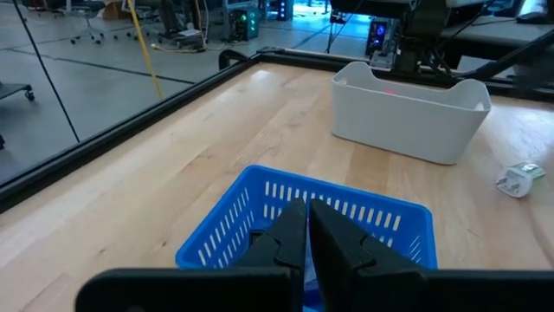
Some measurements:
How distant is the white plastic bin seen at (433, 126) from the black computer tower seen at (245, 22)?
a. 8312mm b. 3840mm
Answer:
b. 3840mm
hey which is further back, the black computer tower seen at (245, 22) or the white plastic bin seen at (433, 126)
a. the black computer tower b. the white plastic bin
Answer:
a. the black computer tower
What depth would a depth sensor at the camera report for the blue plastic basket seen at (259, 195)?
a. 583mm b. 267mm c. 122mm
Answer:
b. 267mm
